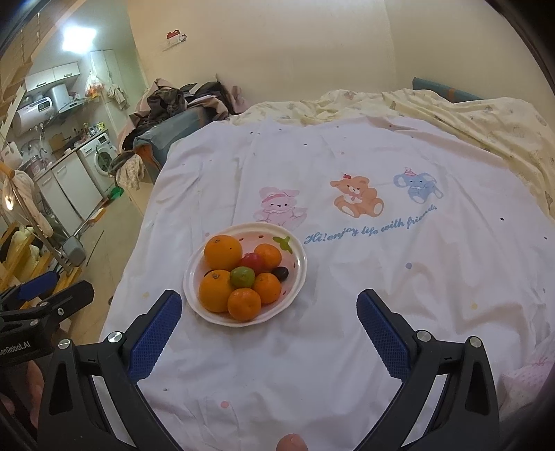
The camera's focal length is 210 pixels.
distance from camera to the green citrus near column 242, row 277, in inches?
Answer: The camera is 10.7 in from the green citrus near column 242, row 277.
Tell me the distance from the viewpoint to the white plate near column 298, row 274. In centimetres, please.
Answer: Somewhere near 30.1 cm.
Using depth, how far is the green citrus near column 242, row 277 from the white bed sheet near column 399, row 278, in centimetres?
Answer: Approximately 22.2 cm.
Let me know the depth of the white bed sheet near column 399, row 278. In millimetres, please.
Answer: I'd estimate 262 mm.
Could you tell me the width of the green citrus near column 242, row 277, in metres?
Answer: Somewhere near 0.033 m.
